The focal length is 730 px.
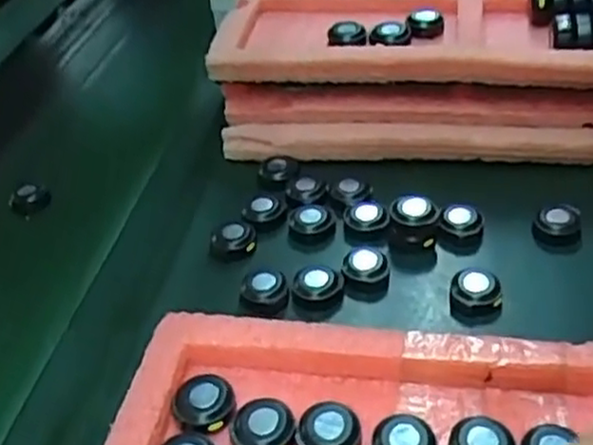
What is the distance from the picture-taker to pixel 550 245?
467 millimetres

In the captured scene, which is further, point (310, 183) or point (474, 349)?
point (310, 183)

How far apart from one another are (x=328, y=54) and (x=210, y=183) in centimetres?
12.8

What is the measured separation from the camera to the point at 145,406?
347 millimetres

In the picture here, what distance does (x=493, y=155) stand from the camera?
1.715 feet

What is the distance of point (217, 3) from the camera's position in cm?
67.0

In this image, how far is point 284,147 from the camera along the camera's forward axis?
1.791 feet

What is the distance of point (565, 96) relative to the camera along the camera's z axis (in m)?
0.503

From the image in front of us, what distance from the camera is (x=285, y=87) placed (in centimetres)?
54.0

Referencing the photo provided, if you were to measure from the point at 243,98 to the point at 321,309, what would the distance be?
194 mm

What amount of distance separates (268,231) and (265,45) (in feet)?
0.503

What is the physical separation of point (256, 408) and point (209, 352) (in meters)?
0.043

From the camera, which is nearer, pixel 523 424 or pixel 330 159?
pixel 523 424

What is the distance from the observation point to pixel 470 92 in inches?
20.20

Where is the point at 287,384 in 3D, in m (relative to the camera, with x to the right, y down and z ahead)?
(-0.005, 0.083, 0.374)

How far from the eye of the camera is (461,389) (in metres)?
0.363

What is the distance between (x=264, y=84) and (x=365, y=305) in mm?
193

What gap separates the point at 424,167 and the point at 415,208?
0.262ft

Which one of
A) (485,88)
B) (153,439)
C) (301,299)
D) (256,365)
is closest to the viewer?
(153,439)

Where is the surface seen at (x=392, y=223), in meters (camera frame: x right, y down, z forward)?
(0.062, 0.001, 0.471)

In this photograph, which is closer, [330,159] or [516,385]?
[516,385]

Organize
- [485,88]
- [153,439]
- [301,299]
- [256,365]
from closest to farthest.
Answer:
[153,439], [256,365], [301,299], [485,88]

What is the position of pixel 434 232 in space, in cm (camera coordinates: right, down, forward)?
(8.8, 0.6, 46.3)
